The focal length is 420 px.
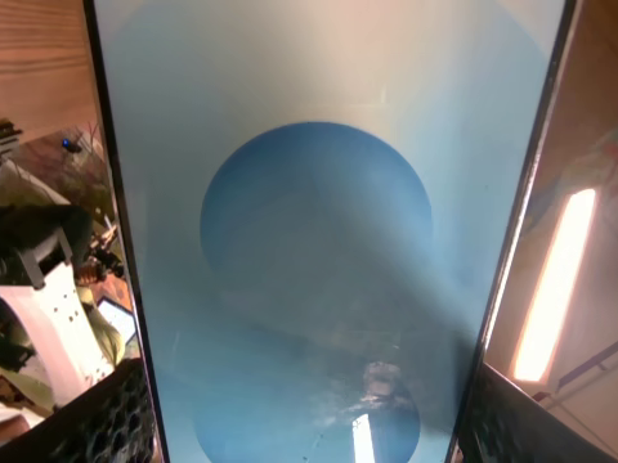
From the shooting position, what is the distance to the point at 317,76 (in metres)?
0.06

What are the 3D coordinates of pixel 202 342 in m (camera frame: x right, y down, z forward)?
(-0.022, 0.023, 0.085)

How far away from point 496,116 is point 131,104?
2.28 inches

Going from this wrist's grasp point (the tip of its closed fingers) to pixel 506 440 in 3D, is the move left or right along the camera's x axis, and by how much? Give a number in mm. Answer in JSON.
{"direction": "right", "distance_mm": 34}

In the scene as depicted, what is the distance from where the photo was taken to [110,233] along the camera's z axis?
2.17m

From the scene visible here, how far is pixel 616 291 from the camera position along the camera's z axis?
220.1 cm

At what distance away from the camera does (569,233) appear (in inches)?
82.39

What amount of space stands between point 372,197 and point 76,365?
1.774ft

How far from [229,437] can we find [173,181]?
0.06 metres

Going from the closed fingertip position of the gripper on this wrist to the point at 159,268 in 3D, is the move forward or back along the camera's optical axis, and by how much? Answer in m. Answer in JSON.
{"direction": "back", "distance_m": 0.017}

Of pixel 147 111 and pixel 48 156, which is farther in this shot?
pixel 48 156

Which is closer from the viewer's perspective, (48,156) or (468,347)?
(468,347)

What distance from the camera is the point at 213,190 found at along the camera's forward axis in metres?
0.07

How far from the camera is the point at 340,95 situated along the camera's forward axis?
65 mm

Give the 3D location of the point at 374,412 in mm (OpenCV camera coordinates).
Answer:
(14, 40, 92)

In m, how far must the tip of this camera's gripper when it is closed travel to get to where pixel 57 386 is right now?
0.54

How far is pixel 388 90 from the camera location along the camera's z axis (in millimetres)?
65

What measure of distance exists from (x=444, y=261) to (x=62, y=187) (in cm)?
264.5

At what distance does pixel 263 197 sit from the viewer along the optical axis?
0.07 metres

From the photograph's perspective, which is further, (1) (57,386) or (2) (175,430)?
(1) (57,386)

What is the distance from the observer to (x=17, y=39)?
1.389 ft

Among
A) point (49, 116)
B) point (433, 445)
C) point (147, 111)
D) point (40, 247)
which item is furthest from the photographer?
point (49, 116)

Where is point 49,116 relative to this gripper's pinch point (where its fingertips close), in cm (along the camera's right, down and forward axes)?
(-38.4, -20.5, 52.0)

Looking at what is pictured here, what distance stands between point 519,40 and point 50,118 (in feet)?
2.35

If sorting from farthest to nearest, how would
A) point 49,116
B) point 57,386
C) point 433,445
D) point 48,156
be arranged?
1. point 48,156
2. point 49,116
3. point 57,386
4. point 433,445

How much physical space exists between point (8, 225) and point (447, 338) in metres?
0.48

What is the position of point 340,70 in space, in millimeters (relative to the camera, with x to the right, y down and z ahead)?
(5, -25, 63)
